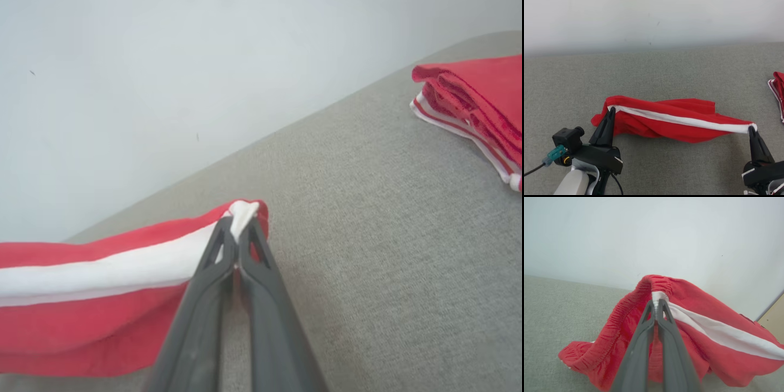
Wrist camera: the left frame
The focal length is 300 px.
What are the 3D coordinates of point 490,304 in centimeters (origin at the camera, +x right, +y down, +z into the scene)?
(12.2, 5.7, 15.3)

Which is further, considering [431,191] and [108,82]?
[108,82]

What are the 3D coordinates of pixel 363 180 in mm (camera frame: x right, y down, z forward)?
(88, -13, 258)

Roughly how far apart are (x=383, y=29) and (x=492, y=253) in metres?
0.484

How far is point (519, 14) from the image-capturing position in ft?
1.734

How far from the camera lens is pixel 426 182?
0.746ft

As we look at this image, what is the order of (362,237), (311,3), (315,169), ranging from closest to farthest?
(362,237)
(315,169)
(311,3)

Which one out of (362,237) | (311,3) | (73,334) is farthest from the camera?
(311,3)

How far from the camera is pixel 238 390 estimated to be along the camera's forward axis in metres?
0.167

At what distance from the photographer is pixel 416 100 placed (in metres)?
0.277

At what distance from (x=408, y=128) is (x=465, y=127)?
55mm

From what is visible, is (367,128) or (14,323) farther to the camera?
(367,128)

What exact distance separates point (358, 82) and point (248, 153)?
11.50 inches

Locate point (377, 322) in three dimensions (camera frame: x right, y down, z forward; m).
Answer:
(0.068, 0.074, 0.169)

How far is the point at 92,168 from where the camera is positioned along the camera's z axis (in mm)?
607

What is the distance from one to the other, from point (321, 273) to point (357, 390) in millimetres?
75

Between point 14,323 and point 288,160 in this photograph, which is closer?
point 14,323

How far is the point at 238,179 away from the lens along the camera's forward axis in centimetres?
36.1

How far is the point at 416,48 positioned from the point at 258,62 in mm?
284

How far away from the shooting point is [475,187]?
0.681ft

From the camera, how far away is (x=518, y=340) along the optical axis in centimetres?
13.7

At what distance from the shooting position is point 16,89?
0.516 meters

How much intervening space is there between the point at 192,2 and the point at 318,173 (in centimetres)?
38.3
